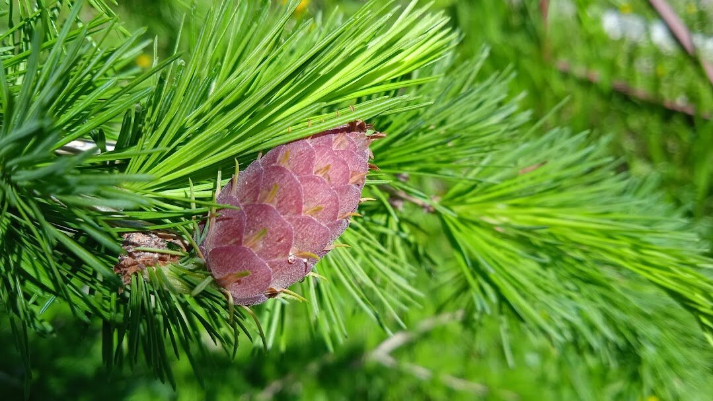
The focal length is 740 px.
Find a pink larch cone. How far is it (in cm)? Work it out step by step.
Position in the image: (286, 212)
Opposite edges: (222, 285), (366, 125)
Size in pixels = √((366 - 222)² + (285 - 125)²) = 215 px
True size ≈ 3.1 cm
Depth = focal length · true size / size in pixels = 740 · 3.1 / 215 = 10.7 cm
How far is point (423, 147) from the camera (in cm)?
14.2
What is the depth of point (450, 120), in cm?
14.9
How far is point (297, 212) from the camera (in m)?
0.106
